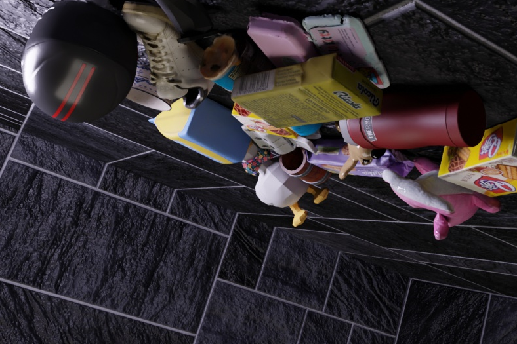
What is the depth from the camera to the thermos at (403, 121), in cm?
87.6
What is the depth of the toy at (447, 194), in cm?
109.6
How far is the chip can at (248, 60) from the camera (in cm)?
93.3
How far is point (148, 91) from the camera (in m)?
1.150
